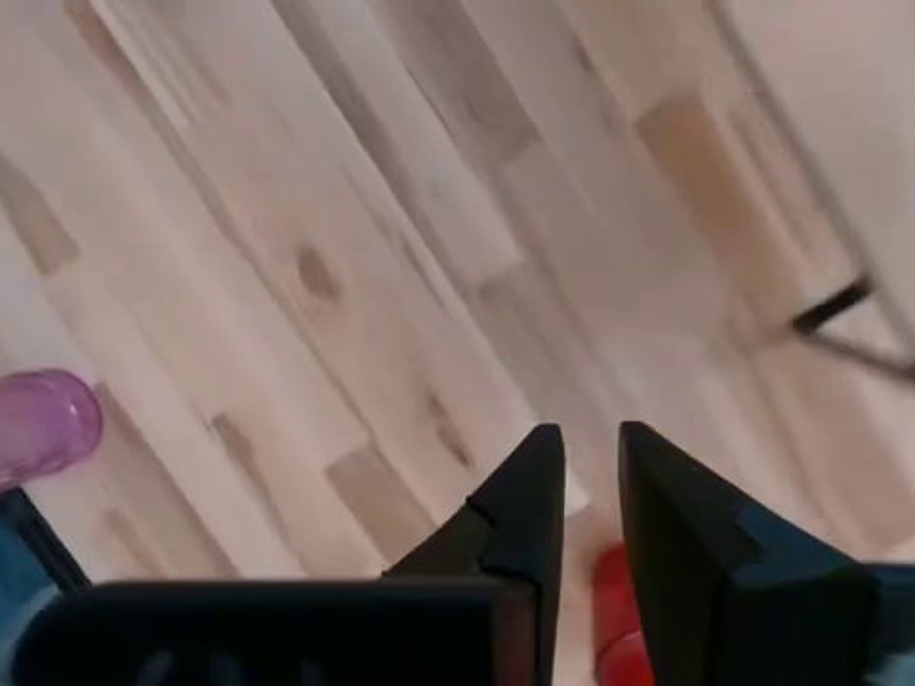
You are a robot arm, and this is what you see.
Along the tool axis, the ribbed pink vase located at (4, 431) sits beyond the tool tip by 194 mm.
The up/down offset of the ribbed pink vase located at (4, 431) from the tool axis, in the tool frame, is 103 mm down.
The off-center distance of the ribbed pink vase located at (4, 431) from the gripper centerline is 293 mm to the left.
